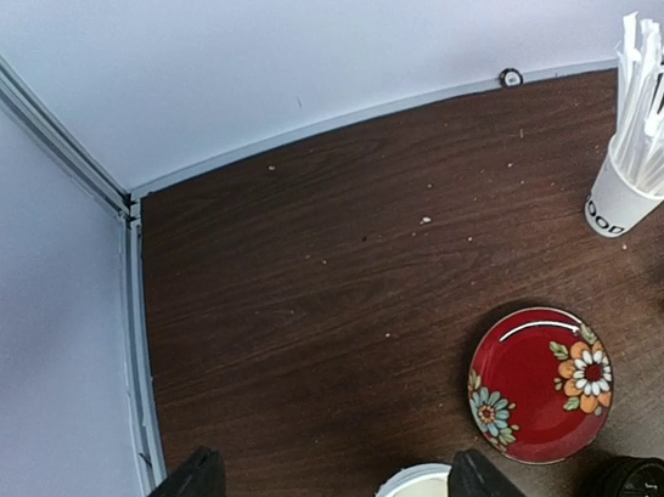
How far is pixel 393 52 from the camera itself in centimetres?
49.6

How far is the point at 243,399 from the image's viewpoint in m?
0.407

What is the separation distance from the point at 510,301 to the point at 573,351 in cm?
8.8

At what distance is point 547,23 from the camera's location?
48.6 centimetres

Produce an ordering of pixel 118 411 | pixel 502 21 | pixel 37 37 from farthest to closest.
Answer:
1. pixel 502 21
2. pixel 118 411
3. pixel 37 37

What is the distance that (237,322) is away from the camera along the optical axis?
44.7cm

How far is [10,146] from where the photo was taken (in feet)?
1.175

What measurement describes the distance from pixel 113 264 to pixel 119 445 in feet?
0.830

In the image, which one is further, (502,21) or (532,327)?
(502,21)

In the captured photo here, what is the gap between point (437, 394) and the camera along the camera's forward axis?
0.379 meters

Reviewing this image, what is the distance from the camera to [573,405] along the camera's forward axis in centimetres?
34.1

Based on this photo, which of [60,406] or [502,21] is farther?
[502,21]

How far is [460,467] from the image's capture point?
8.9cm

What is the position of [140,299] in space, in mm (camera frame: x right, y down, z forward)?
(-246, 65, 485)

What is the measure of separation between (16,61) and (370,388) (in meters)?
0.539

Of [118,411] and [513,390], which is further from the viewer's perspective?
[118,411]

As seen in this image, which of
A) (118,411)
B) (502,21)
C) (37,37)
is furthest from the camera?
(502,21)

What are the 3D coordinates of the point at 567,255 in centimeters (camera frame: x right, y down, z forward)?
(27.1, 0.7, 41.8)

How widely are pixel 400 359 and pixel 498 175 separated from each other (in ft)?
0.844

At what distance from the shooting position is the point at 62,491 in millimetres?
284

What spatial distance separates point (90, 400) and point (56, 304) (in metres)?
0.114

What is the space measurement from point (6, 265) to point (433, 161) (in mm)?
503

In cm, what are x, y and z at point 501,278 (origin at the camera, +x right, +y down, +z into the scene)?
(18.5, 3.3, 42.1)
